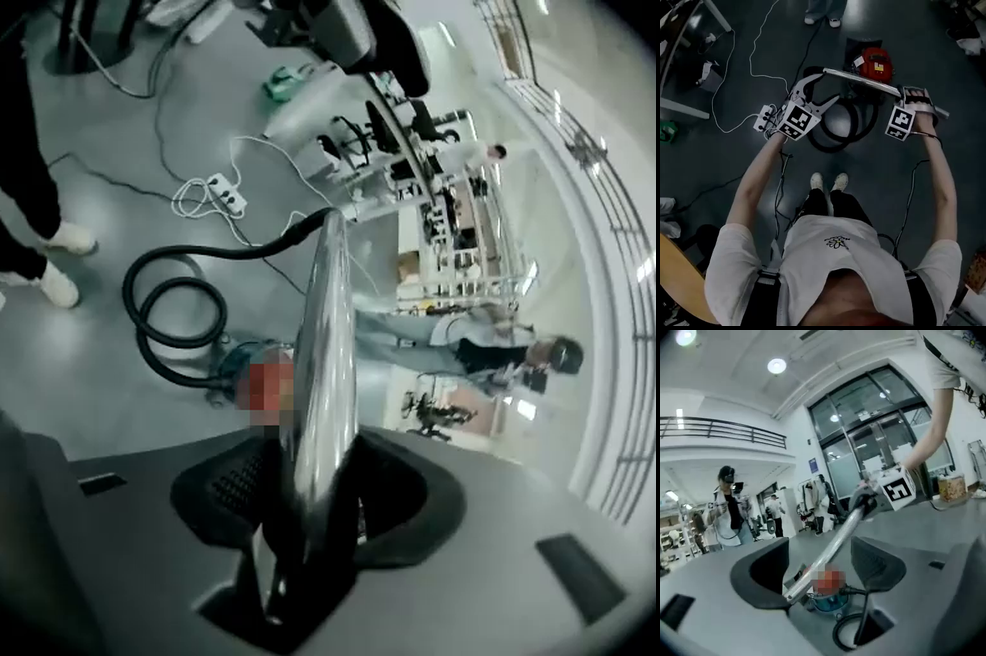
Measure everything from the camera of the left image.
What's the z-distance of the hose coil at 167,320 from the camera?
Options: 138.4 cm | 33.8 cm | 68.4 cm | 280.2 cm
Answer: 68.4 cm
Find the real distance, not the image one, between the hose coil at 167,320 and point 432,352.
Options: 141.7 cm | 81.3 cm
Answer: 141.7 cm
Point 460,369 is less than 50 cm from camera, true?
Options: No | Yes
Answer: No
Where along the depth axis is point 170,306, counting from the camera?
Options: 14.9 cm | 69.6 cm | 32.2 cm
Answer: 69.6 cm
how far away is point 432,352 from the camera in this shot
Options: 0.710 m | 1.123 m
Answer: 1.123 m
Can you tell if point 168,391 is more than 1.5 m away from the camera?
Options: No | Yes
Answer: No
